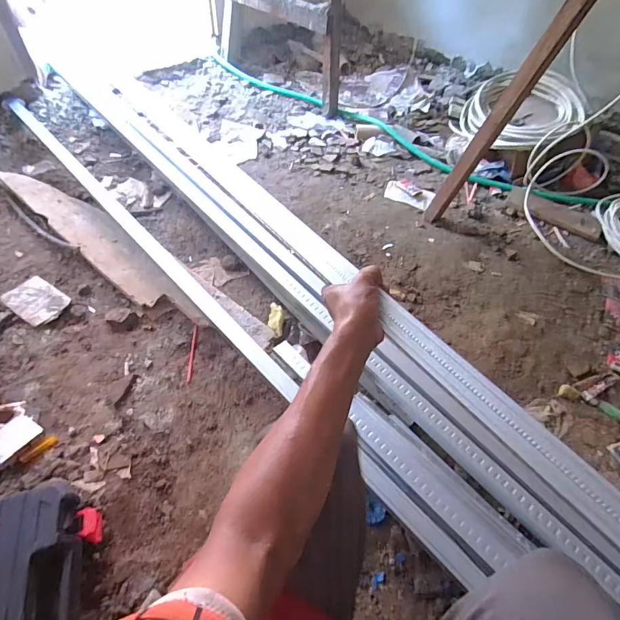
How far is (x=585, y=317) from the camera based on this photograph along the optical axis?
104.0 cm

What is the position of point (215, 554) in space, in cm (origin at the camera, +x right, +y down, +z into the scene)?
(-6.8, 17.6, 28.2)

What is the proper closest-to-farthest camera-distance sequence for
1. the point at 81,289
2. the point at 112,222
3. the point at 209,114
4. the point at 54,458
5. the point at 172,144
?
1. the point at 54,458
2. the point at 81,289
3. the point at 112,222
4. the point at 172,144
5. the point at 209,114

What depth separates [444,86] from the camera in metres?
1.781

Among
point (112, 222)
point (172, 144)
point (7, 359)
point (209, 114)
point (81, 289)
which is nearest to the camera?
point (7, 359)

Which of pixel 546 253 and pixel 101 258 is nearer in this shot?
pixel 101 258

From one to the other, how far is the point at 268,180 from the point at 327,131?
0.403 m

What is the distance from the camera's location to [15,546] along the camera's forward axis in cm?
52.2

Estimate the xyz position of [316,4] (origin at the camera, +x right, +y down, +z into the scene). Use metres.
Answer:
(0.020, -1.046, 1.378)

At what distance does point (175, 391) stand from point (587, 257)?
1.192 m

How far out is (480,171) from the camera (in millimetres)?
1425

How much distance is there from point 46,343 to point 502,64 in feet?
6.325

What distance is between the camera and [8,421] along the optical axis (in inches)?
29.89

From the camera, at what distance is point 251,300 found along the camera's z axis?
1.014 metres

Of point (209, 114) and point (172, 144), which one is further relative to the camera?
point (209, 114)

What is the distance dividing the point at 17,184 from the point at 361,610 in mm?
1397

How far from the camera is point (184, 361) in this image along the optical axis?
0.893 metres

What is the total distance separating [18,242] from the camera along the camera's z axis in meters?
1.072

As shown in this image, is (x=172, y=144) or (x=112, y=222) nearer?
(x=112, y=222)

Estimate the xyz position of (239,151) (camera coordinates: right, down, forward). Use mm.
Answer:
(-258, -580, 1462)

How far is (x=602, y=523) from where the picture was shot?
32.4cm

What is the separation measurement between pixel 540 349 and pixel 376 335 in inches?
28.16

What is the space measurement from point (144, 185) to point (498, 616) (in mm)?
1352
